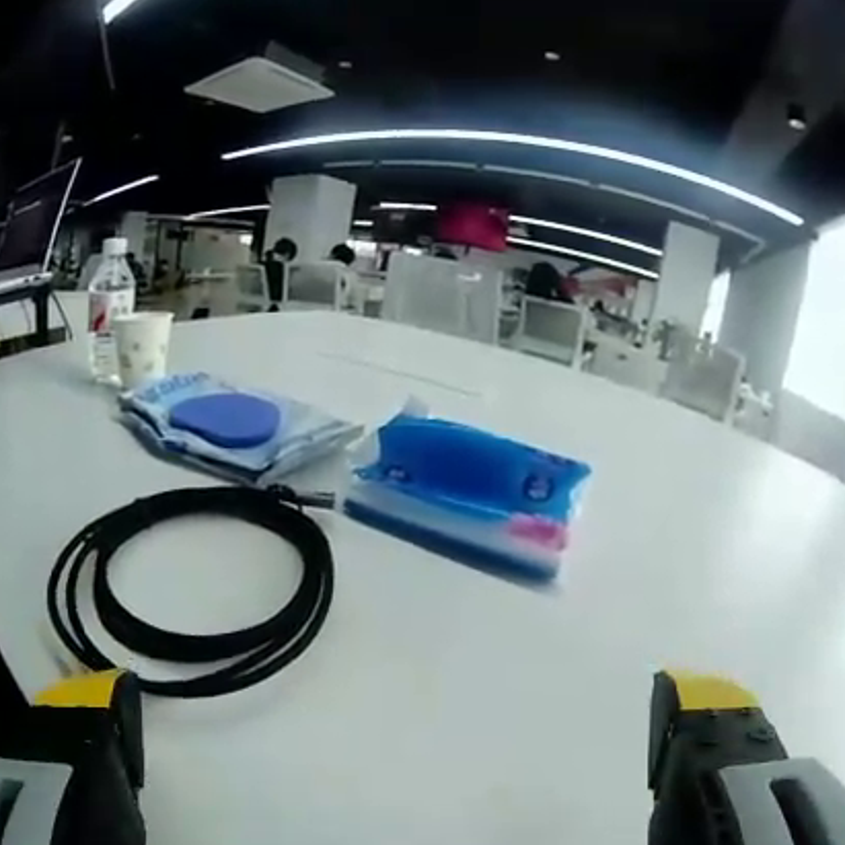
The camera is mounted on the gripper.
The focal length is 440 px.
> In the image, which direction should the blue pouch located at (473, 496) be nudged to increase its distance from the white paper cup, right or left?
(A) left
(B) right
(B) right
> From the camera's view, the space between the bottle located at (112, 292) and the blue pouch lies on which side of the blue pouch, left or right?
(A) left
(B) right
(A) left
